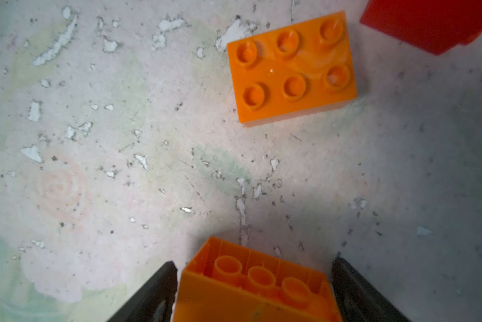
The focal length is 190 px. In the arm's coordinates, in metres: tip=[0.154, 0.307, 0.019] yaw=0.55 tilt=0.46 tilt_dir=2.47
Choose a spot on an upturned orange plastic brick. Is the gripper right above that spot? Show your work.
Upturned orange plastic brick: pixel (255, 291)
Where the gripper would land: (251, 268)
Gap right in the picture: about 0.004 m
Gap up in the picture: about 0.001 m
Picture right, in the arm's axes = (cos(yaw), sin(yaw)) = (cos(0.55), sin(0.55)) = (0.853, 0.523)
Picture up, in the arm's axes = (-sin(yaw), cos(yaw)) = (-0.523, 0.853)
Move = gap right * picture right + gap up * picture up = 0.004 * (0.853, 0.523) + 0.001 * (-0.523, 0.853) = (0.003, 0.003) m
Target = tip + move = (0.154, 0.307) + (0.003, 0.003) = (0.157, 0.310) m
Length of the move = sqrt(0.003^2 + 0.003^2) = 0.004 m
Lined up (within 0.02 m)? 0.004 < 0.02, so yes
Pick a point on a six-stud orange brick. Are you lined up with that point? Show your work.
Six-stud orange brick: pixel (293, 70)
Where the gripper would land: (251, 268)
Gap right in the picture: about 0.019 m
Gap up in the picture: about 0.085 m
Picture right, in the arm's axes = (cos(yaw), sin(yaw)) = (cos(0.55), sin(0.55)) = (0.853, 0.523)
Picture up, in the arm's axes = (-sin(yaw), cos(yaw)) = (-0.523, 0.853)
Move = gap right * picture right + gap up * picture up = 0.019 * (0.853, 0.523) + 0.085 * (-0.523, 0.853) = (-0.028, 0.082) m
Target = tip + move = (0.154, 0.307) + (-0.028, 0.082) = (0.126, 0.389) m
Length of the move = sqrt((-0.028)^2 + 0.082^2) = 0.087 m
Lined up (within 0.02 m)? 0.087 >= 0.02, so no
